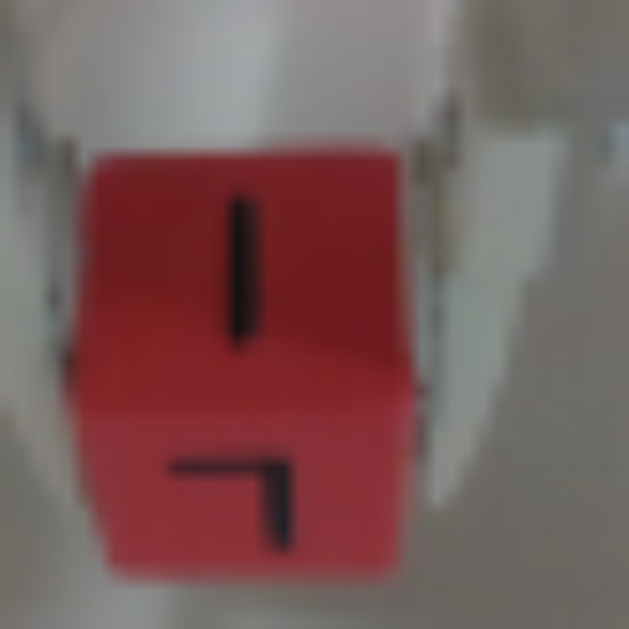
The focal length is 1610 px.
Can you tell me which is farther away, the spot at pixel (191, 283) or the spot at pixel (529, 483)? Answer in JSON.
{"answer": "spot at pixel (529, 483)"}

Find the depth of the spot at pixel (283, 605). Answer in inches. Answer in JSON.
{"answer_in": 8.7}

Which of these two is further from the camera: the spot at pixel (513, 529), the spot at pixel (176, 115)? Answer in JSON.
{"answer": "spot at pixel (176, 115)"}

